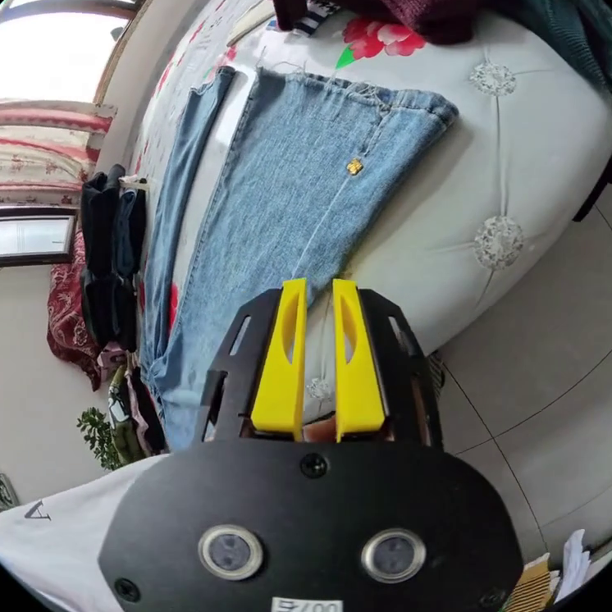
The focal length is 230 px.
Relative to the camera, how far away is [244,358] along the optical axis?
0.079 metres

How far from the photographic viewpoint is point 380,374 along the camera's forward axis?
0.238 ft

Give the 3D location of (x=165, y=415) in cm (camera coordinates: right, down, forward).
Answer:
(-50.1, 40.1, 68.8)

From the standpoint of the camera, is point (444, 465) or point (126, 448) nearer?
point (444, 465)

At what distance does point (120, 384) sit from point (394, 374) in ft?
4.202

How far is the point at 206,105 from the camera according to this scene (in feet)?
1.035

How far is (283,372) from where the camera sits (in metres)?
0.075

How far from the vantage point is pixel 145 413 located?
87.5 cm

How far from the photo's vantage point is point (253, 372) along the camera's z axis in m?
0.075

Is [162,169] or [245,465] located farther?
[162,169]

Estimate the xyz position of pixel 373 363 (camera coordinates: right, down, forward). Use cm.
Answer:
(2.3, 2.0, 7.7)

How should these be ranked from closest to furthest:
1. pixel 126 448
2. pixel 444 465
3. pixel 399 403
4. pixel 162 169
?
1. pixel 444 465
2. pixel 399 403
3. pixel 162 169
4. pixel 126 448

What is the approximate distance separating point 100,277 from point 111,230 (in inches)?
7.39

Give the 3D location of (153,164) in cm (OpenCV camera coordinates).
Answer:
(-53.7, -47.8, 59.5)

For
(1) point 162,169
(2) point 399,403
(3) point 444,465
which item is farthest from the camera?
(1) point 162,169

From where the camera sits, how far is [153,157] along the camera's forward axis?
608 millimetres

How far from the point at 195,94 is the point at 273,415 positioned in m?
0.652

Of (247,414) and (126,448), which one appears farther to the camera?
(126,448)

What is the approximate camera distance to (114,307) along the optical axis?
2.776ft

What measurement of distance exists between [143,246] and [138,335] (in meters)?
0.470

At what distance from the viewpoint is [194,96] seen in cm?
36.1

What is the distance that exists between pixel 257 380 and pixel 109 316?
1.184m
